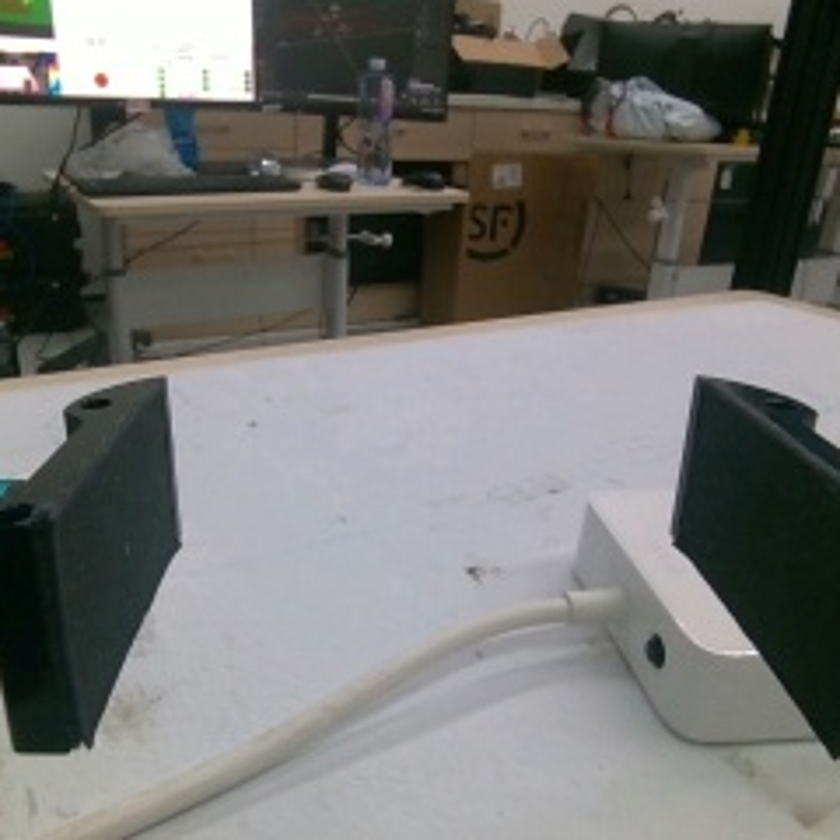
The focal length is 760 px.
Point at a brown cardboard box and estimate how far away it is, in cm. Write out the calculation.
Position in the image: (505, 246)
Opposite edges: (428, 239), (582, 239)
Span in pixels = 582 - 428 = 154 px
True span: about 61.2 cm
Depth = focal length * true span / span in pixels = 760 * 61.2 / 154 = 302.0 cm
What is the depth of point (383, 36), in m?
1.815
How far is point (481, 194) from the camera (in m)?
2.670
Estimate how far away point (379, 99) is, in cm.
163.7
